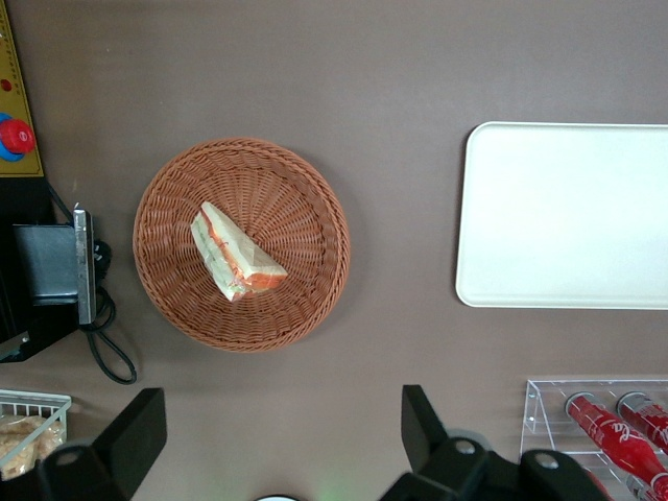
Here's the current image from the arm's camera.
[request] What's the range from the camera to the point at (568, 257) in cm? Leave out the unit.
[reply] 59.4
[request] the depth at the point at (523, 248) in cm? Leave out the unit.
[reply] 59.3
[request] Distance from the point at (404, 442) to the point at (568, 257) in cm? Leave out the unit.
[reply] 55.8
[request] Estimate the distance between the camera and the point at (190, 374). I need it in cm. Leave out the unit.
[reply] 64.4
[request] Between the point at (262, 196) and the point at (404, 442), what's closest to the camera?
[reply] point at (404, 442)
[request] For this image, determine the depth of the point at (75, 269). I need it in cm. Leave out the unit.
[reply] 56.0
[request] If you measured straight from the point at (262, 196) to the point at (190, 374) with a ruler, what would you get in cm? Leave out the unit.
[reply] 31.1
